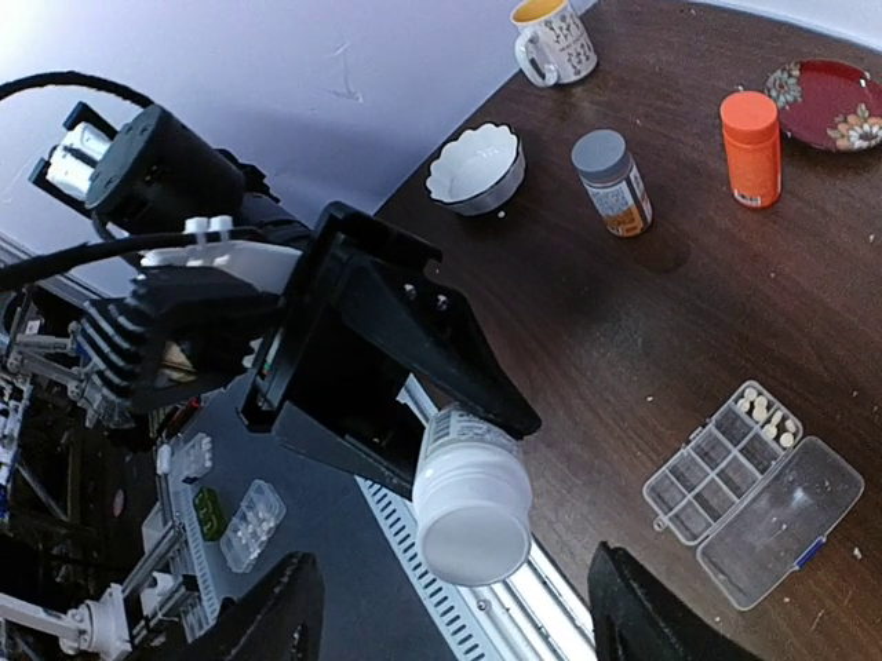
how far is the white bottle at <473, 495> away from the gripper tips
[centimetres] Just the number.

2.1

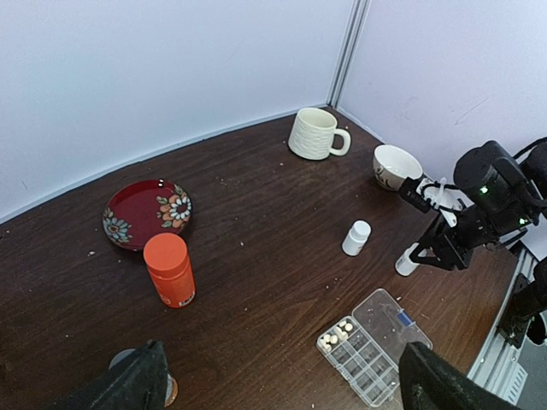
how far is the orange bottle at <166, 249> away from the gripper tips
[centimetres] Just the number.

25.1

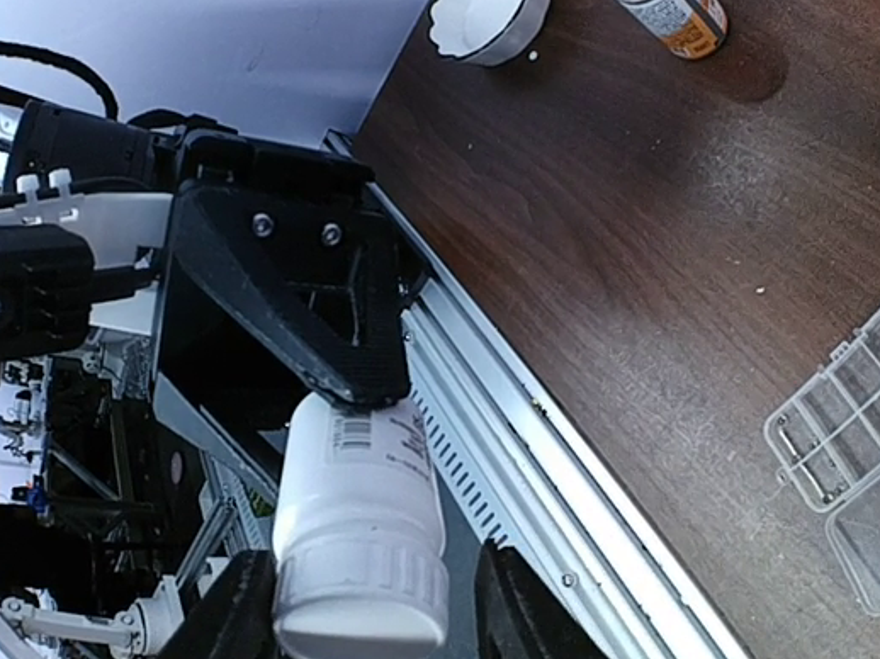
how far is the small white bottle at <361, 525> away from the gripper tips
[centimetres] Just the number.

1.3

